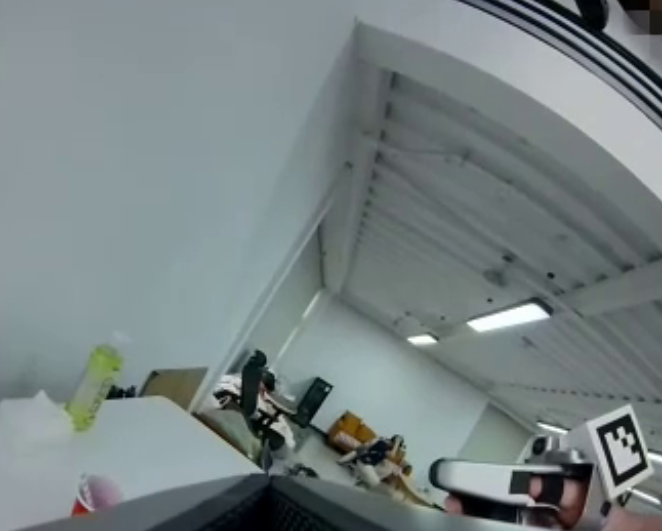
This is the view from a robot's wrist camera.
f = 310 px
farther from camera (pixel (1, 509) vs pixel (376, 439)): pixel (376, 439)
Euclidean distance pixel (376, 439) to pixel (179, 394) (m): 4.0
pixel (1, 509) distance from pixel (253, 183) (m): 1.1
